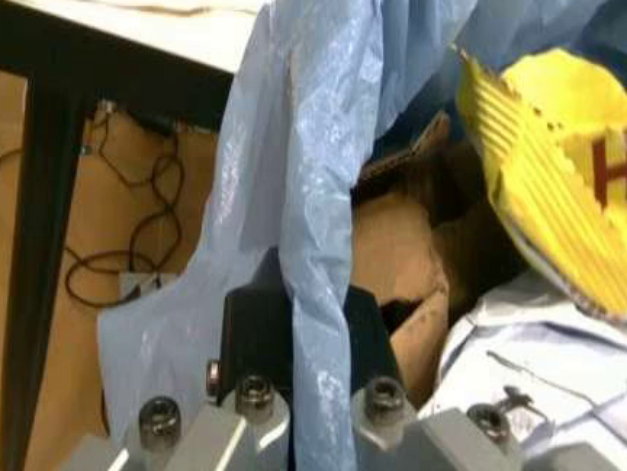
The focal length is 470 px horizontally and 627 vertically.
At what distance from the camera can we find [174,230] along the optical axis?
120.7 cm

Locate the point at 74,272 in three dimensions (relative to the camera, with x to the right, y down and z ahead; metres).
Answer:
(-0.546, 0.062, 1.008)

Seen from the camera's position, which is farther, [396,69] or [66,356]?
[66,356]

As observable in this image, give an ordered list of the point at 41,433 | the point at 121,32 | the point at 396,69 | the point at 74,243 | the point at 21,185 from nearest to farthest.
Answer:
the point at 396,69, the point at 121,32, the point at 21,185, the point at 41,433, the point at 74,243

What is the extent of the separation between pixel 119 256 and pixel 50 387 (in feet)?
0.993

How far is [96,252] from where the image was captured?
3.502 feet

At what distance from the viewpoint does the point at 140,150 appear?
1.301 m

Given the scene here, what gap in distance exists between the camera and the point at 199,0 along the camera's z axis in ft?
0.871

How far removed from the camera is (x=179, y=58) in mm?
278

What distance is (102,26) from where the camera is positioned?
267 mm

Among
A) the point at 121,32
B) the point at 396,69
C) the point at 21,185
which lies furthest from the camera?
the point at 21,185

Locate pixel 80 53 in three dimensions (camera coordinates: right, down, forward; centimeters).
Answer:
(-14.3, -8.4, 27.7)

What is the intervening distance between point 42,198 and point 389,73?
0.347 m

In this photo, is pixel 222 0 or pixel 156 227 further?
pixel 156 227

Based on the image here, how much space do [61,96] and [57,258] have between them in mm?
142

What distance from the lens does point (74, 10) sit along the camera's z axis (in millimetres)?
262

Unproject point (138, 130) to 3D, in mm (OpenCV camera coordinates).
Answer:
(-512, -231, 1331)

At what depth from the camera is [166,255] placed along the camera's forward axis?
45.46 inches

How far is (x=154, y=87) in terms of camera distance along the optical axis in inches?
11.59

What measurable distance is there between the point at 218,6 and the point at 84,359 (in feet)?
2.718

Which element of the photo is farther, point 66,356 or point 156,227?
point 156,227

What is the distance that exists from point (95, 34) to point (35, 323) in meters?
0.285

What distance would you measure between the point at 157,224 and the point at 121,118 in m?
0.301
